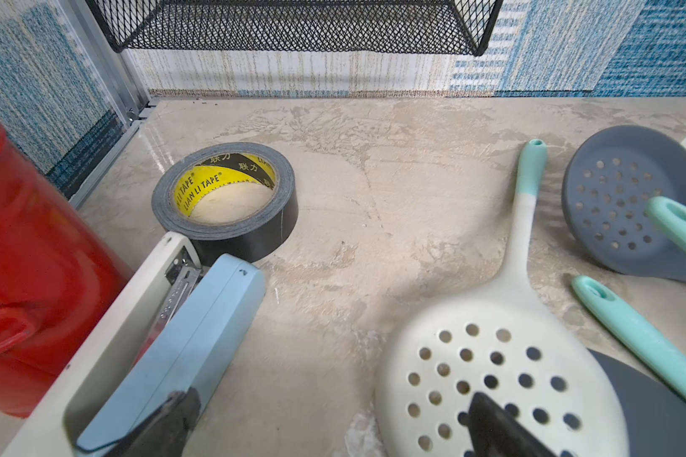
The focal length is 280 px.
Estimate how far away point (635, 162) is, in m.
0.199
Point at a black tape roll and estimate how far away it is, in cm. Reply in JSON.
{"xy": [224, 196], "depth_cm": 24.5}
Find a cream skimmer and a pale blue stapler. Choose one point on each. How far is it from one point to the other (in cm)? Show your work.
Cream skimmer: pixel (485, 374), depth ≈ 12.4 cm
Pale blue stapler: pixel (184, 340), depth ≈ 13.6 cm
Offset across the image ≈ 13.9 cm
Depth offset = 13.6 - 12.4 = 1.2 cm
Total distance = √(offset across the image² + depth offset²) = √(13.9² + 1.2²) = 14.0 cm
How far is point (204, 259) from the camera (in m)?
0.192
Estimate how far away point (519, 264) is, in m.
0.160
